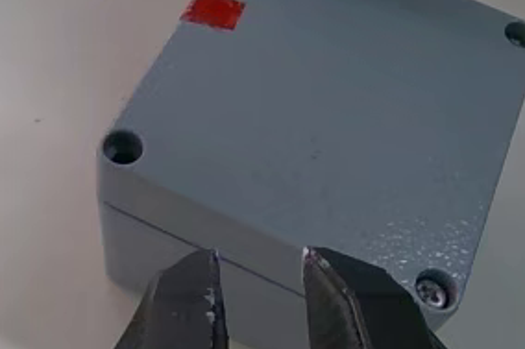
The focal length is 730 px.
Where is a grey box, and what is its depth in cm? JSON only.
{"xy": [342, 122], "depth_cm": 14.0}
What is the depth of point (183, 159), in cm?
13.4
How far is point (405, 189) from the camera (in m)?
0.133
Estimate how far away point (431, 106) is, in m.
0.144
